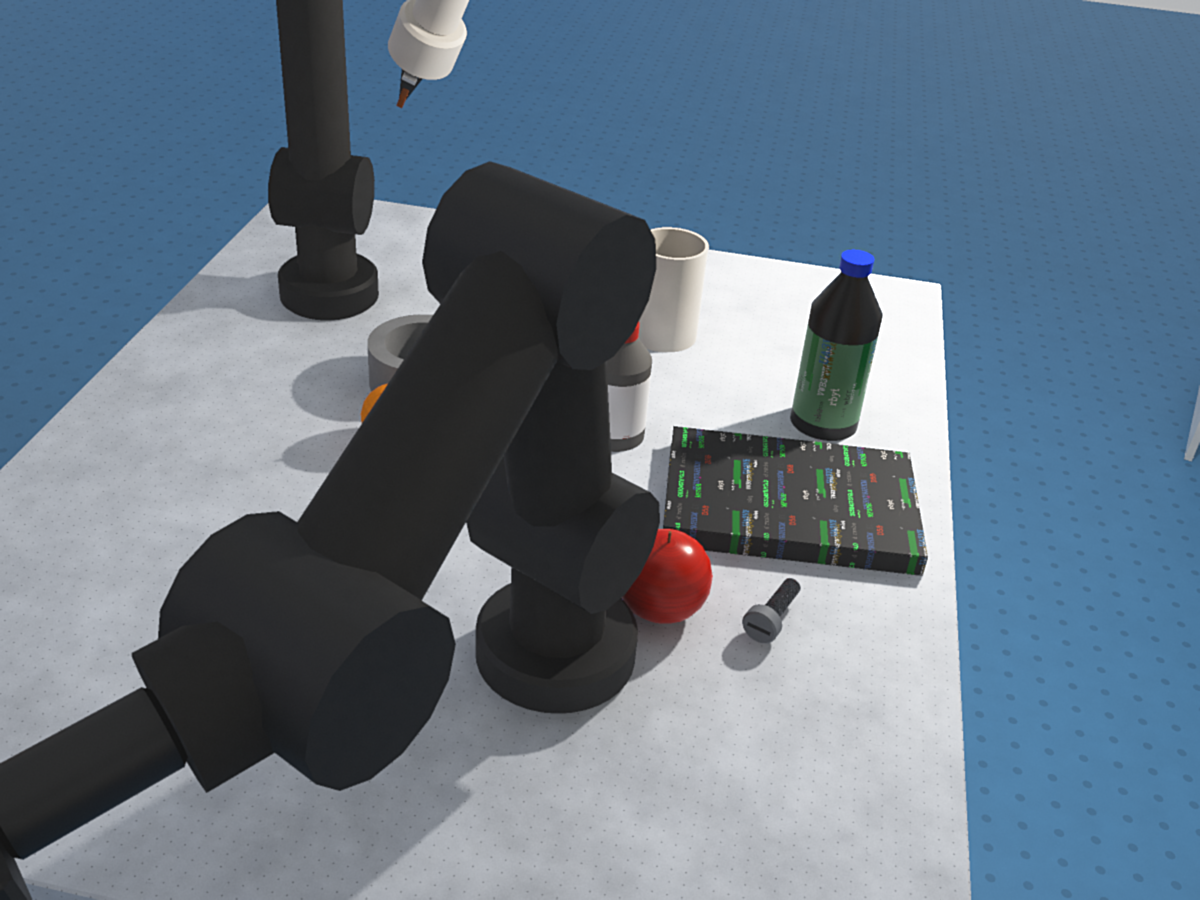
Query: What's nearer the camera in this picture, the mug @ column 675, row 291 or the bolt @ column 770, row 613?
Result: the bolt
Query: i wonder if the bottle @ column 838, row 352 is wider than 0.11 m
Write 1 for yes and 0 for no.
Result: 0
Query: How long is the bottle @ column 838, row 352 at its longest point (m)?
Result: 0.190 m
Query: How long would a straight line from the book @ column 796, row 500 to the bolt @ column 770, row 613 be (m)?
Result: 0.163 m
